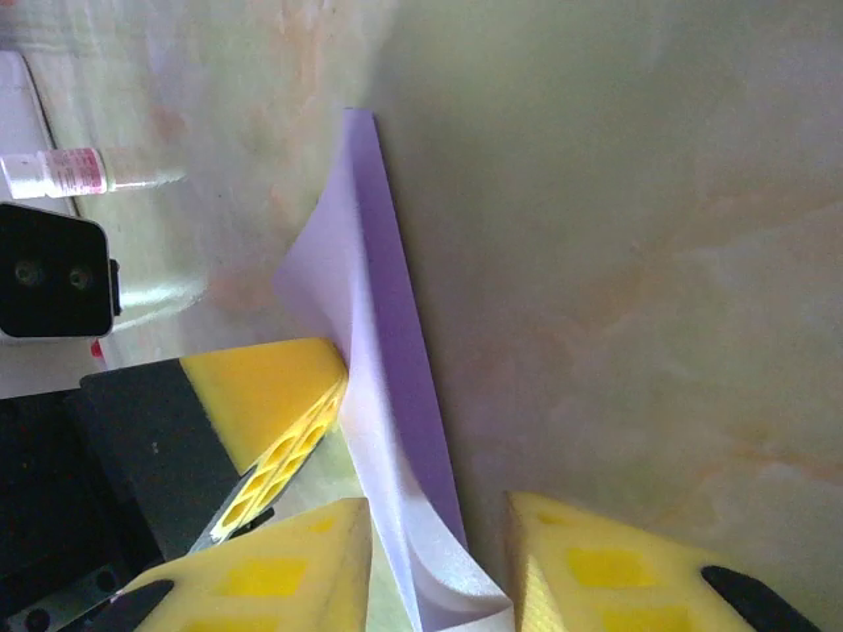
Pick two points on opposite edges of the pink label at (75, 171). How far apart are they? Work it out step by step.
Actual span: about 2.9 cm
Edges: (74, 149), (77, 193)
Apparent span = sqrt((77 - 74)^2 + (193 - 149)^2) = 44 px
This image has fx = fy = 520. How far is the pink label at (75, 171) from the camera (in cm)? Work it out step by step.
Depth = focal length * actual span / apparent span = 520 * 2.9 / 44 = 34.3 cm
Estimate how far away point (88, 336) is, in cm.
17.8
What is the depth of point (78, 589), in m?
0.135
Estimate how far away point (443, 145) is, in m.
0.103
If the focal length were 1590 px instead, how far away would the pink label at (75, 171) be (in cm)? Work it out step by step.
Depth = focal length * actual span / apparent span = 1590 * 2.9 / 44 = 104.8 cm
